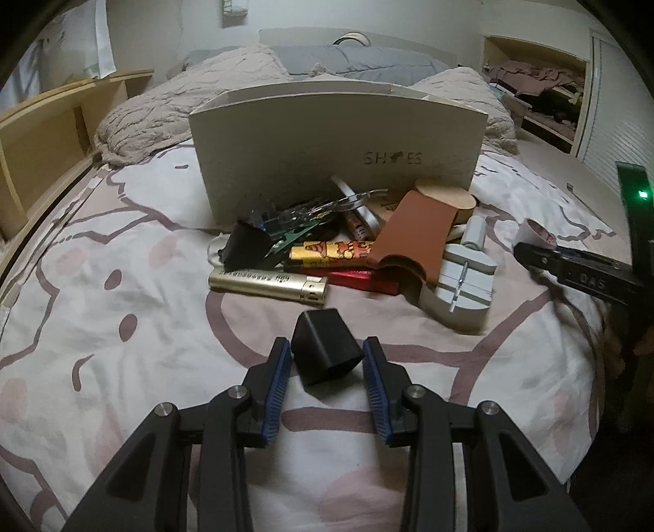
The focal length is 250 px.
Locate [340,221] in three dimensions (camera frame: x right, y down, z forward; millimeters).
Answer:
(14, -51, 213)

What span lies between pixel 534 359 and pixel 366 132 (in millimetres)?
219

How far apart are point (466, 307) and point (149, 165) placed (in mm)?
517

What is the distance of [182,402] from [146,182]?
34.4cm

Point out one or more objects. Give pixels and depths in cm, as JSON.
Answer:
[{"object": "black cap", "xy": [325, 352], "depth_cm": 10.3}]

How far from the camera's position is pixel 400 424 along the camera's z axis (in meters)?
0.066

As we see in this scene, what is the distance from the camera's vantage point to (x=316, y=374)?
0.105 m

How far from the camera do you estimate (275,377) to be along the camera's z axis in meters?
0.091

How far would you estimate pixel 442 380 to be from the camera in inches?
4.52

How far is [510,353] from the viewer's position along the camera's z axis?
0.117 metres

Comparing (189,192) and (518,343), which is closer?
(518,343)

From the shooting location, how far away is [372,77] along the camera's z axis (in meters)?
0.738

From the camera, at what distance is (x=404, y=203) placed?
185 millimetres

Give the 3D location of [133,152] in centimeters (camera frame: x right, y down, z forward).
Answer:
(-39.6, -26.6, 35.9)

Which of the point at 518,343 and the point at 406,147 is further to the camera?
the point at 406,147

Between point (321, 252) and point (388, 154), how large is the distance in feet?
0.424

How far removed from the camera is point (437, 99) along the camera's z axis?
0.256 m

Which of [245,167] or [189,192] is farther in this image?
[189,192]
